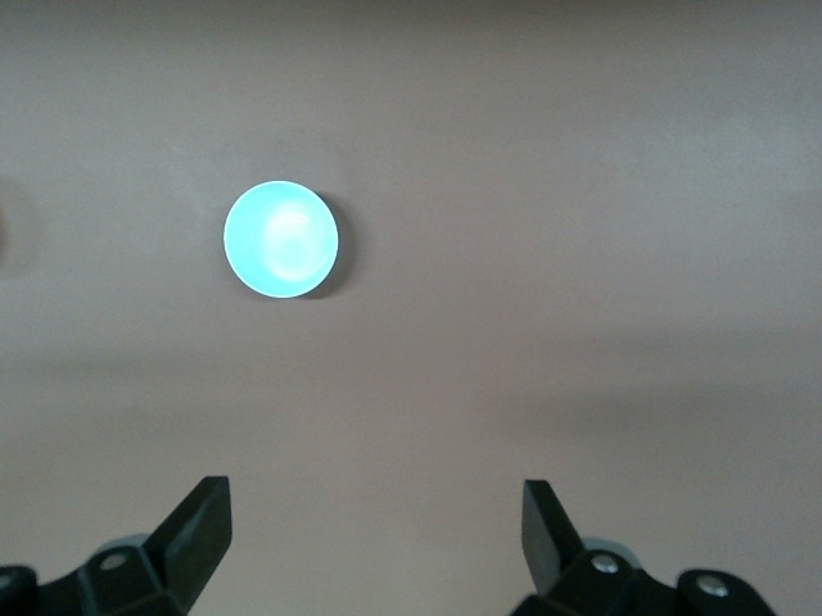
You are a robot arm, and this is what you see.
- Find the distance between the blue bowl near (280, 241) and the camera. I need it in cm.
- Around 54.8 centimeters.
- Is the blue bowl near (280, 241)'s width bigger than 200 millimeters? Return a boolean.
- false
